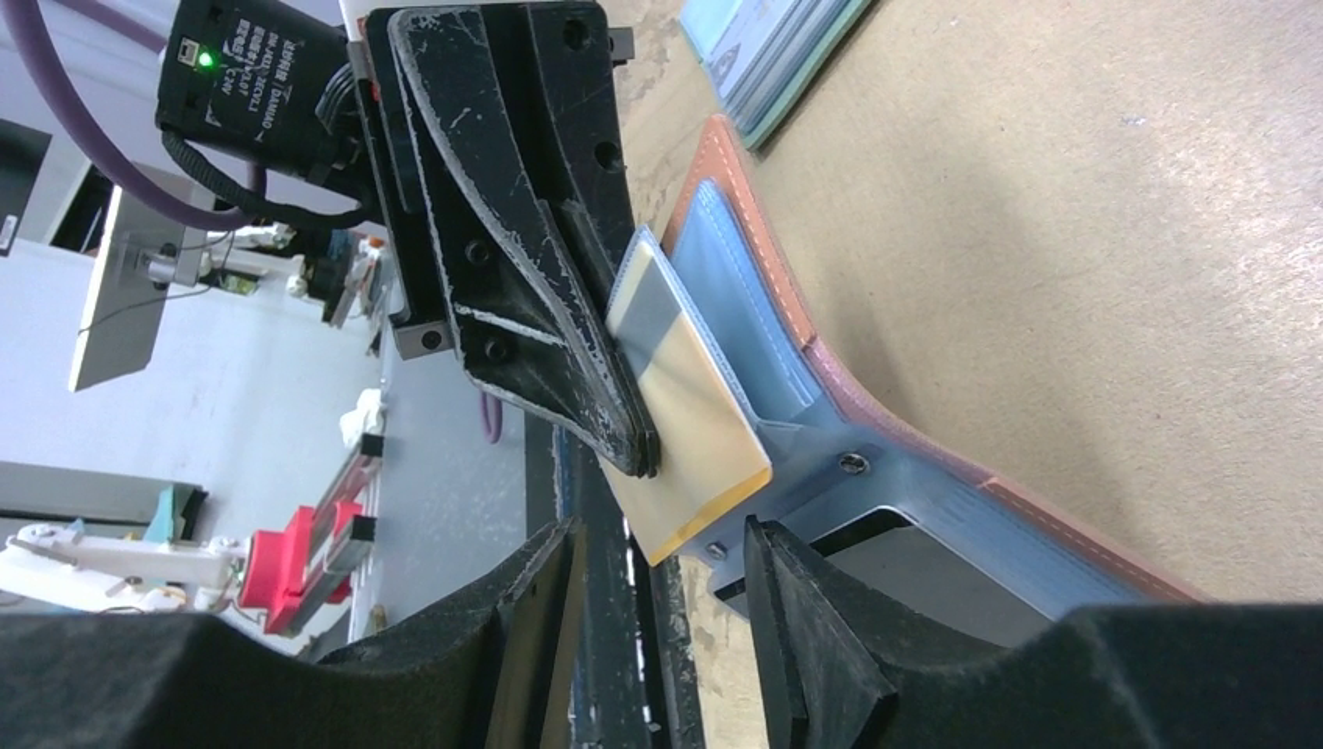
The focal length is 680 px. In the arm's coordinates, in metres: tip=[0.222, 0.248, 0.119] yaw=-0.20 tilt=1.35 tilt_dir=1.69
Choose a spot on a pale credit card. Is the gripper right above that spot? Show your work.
Pale credit card: pixel (695, 422)
Spot straight below the gripper: (688, 507)
Gap right in the picture ≈ 0.017 m
Gap up in the picture ≈ 0.014 m
Picture right, in the arm's axes = (cos(yaw), sin(yaw)) = (cos(-0.20), sin(-0.20)) = (0.980, -0.199)
Picture up, in the arm's axes = (-sin(yaw), cos(yaw)) = (0.199, 0.980)
Move = gap right × picture right + gap up × picture up = 0.017 × (0.980, -0.199) + 0.014 × (0.199, 0.980) = (0.019, 0.010) m
Goal = tip + move = (0.222, 0.248) + (0.019, 0.010) = (0.241, 0.258) m
Distance to move = √(0.019² + 0.010²) = 0.021 m
Lined up (within 0.02 m)? 0.021 ≥ 0.02, so no
